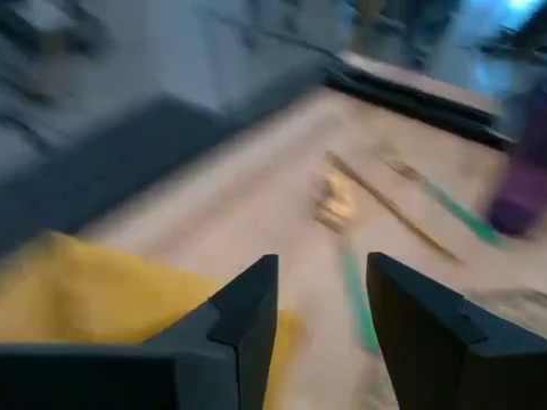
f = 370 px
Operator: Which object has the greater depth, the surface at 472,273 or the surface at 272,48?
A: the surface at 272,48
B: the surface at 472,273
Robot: A
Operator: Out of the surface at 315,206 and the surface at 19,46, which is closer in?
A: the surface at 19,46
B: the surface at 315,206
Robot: B
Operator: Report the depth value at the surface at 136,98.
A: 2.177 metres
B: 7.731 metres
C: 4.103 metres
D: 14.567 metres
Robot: A
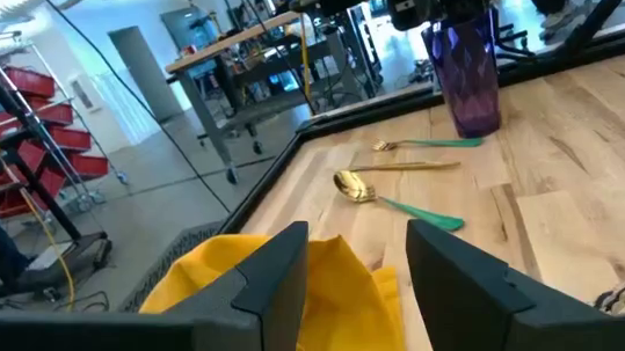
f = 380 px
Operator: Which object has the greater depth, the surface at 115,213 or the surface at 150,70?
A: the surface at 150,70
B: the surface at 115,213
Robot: A
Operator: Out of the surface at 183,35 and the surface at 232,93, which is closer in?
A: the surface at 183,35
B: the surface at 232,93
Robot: B
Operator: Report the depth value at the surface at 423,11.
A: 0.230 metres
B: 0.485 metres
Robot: B
